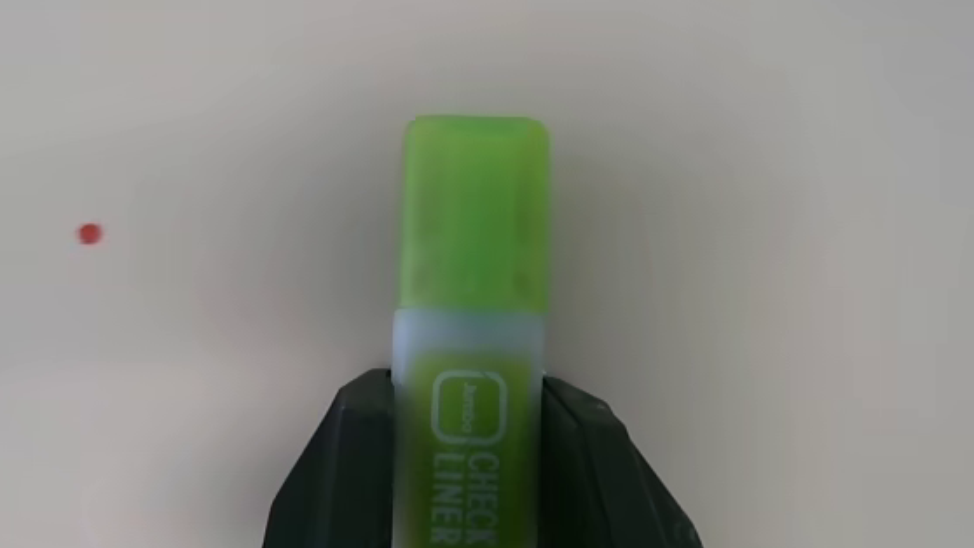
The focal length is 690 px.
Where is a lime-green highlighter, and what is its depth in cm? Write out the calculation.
Position in the image: (468, 328)
Opposite edges: (395, 389), (538, 394)
Size in pixels = sqrt((538 - 395)**2 + (394 - 389)**2) = 143 px
Actual size ~ 2.2 cm
Depth = focal length * actual size / size in pixels = 690 * 2.2 / 143 = 10.6 cm
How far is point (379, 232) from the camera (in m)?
0.124
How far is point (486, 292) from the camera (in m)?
0.108
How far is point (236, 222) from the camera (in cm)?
12.6
